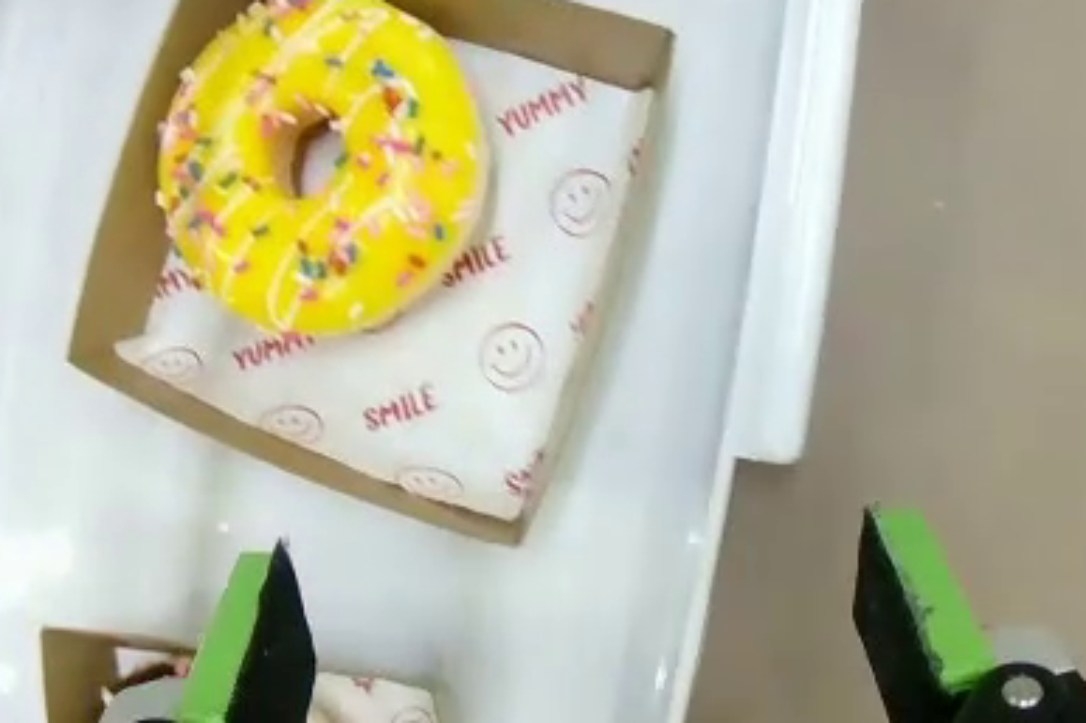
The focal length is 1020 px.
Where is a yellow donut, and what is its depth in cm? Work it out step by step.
Position in the image: (327, 263)
Edge pixels: (194, 273), (449, 52)
Size in the image = sqrt((449 - 194)^2 + (273 - 52)^2) = 337 px
Real size: about 8.9 cm
Depth = focal length * real size / size in the image = 1020 * 8.9 / 337 = 26.9 cm
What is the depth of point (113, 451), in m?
0.30
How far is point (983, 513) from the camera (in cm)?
24.1
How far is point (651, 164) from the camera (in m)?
0.26
